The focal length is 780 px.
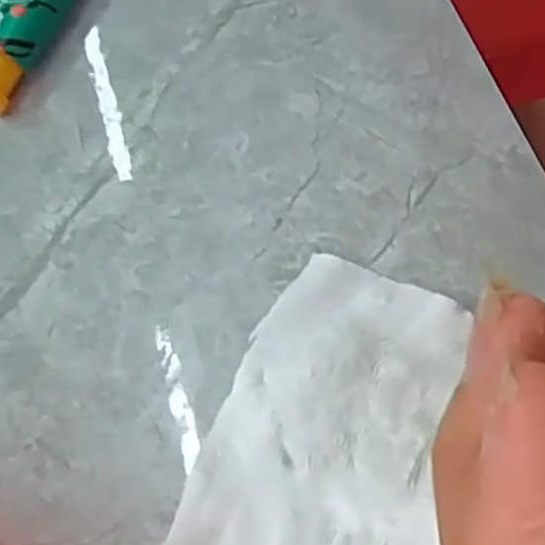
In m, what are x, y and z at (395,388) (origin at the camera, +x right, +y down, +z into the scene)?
(0.024, 0.023, 0.152)

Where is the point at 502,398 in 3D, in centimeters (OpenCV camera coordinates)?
(2.3, 1.3, 7.7)

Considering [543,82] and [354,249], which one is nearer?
[354,249]

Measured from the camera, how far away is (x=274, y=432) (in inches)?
5.97

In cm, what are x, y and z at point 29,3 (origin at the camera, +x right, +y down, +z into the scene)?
(-6.0, -6.6, 19.8)

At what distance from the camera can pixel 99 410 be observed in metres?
0.162

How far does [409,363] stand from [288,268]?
3.4 centimetres

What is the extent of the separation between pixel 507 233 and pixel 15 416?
109 millimetres

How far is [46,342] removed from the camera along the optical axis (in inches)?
6.68

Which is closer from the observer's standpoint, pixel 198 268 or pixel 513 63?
pixel 198 268

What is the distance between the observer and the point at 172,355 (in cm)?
16.4

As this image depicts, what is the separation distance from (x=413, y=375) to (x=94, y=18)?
0.126 m

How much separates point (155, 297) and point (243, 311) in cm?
2.0

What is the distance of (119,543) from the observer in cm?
15.0

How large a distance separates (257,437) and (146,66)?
99mm

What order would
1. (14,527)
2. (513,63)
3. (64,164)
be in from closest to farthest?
(14,527) → (64,164) → (513,63)

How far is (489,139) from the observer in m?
0.174

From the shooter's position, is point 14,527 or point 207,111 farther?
point 207,111

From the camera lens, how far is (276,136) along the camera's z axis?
0.602 ft

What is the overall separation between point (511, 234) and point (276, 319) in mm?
54

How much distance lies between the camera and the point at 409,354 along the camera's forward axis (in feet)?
0.506

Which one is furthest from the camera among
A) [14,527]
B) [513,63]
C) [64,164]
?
[513,63]

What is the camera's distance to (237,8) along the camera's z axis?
20.1cm
